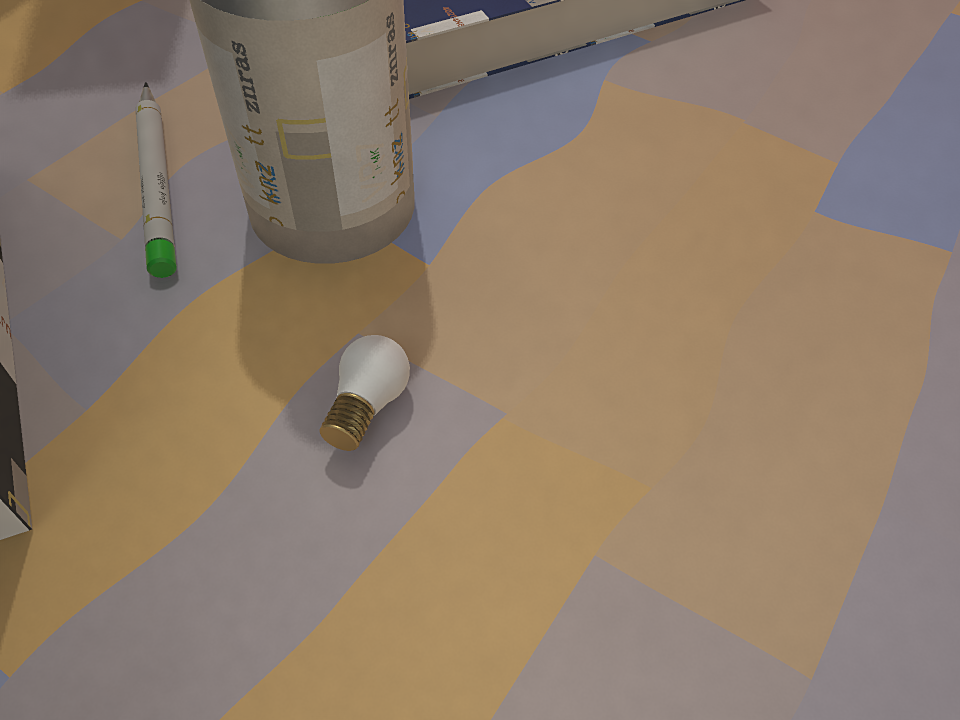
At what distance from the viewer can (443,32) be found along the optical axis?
1.067ft

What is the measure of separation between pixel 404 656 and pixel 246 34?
0.536 feet

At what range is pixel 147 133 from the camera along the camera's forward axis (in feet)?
1.02

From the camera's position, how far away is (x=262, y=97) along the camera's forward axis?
0.23 metres

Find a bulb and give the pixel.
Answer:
(364, 388)

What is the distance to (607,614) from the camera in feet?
0.70

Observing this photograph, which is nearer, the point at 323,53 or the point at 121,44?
the point at 323,53

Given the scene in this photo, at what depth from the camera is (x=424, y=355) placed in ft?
0.86

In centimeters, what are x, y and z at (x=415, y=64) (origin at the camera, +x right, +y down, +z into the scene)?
(-2.5, -11.7, 33.2)

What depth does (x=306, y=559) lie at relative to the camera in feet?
0.72

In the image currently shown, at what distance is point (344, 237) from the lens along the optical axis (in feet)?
0.91

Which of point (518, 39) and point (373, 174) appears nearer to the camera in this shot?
point (373, 174)

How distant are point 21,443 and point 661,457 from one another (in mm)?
182

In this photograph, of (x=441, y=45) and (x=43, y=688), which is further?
(x=441, y=45)

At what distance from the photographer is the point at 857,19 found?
1.255ft

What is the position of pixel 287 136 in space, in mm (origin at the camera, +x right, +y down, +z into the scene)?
(-56, -65, 243)

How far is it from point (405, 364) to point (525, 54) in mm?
177

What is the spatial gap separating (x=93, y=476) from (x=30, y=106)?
18.0 centimetres
